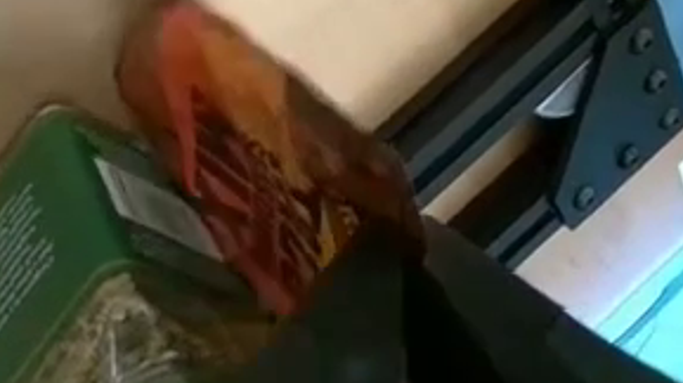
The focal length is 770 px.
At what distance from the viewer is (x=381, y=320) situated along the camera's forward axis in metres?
0.08

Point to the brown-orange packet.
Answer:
[256,166]

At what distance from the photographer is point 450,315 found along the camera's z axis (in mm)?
79

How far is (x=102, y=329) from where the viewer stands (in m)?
0.13

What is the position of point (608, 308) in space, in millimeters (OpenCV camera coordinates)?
(124, 54, 366)

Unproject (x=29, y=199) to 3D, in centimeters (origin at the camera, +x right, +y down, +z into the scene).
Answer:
(-6.8, 0.2, 16.5)

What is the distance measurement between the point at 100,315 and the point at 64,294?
0.01 meters

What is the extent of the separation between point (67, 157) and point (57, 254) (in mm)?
27

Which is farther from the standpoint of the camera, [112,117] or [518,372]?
[112,117]

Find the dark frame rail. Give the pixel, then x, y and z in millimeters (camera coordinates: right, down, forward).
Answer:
(506,93), at (52, -31, 241)

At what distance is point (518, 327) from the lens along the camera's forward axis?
7.4 centimetres

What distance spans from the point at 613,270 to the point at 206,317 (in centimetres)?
25.9

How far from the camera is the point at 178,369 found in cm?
12.0

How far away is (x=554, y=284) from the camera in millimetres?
331

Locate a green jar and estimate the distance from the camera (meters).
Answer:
(69,284), 0.141 meters

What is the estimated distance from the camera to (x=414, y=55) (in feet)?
0.78

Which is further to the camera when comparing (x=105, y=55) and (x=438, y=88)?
(x=438, y=88)

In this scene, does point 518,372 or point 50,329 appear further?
point 50,329

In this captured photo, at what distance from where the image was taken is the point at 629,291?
1.213 ft

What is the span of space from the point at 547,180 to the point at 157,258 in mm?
168
